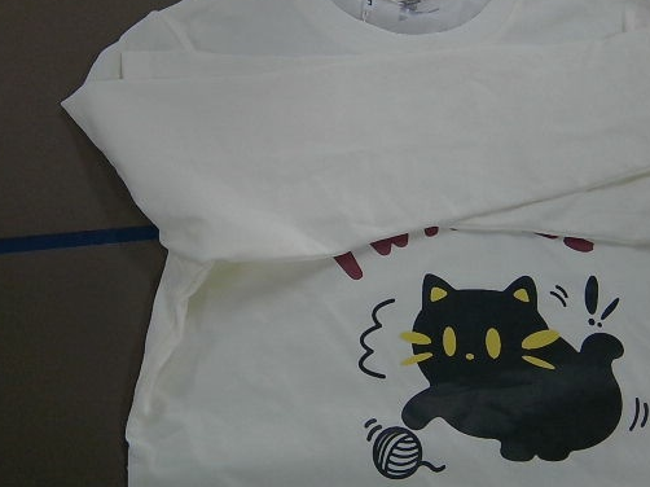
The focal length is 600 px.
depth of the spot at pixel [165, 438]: 36.1 centimeters
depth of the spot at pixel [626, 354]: 42.5 centimeters
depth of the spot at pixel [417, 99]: 45.4 centimeters
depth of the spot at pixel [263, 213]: 40.4 centimeters
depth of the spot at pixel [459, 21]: 48.2 centimeters
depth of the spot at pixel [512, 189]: 44.2 centimeters
